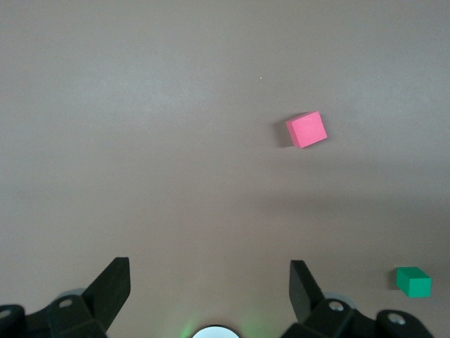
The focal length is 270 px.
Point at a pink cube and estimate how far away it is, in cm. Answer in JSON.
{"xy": [306, 129], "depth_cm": 56.4}
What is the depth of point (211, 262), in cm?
68.3
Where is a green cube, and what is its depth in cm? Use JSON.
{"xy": [413, 282], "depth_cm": 63.9}
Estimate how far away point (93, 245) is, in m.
0.681
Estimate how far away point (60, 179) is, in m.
0.650
